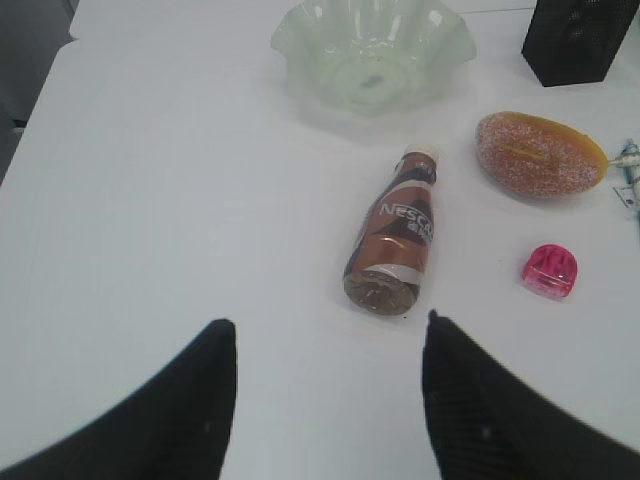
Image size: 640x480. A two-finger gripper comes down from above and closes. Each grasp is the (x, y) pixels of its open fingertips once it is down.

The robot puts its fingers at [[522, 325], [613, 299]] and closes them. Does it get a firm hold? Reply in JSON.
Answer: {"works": false, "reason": "misses"}

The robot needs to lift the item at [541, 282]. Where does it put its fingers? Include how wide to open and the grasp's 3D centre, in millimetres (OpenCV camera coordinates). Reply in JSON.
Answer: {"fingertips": [[513, 258], [585, 289]], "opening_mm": 58, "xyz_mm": [185, 41, 405]}

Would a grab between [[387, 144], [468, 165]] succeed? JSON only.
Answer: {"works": false, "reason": "slips"}

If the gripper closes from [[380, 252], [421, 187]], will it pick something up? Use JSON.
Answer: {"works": false, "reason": "too_narrow"}

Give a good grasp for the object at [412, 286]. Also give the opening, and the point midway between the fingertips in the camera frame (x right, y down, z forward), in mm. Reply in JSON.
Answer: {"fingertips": [[359, 207], [445, 228]], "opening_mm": 74, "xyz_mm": [68, -5, 414]}

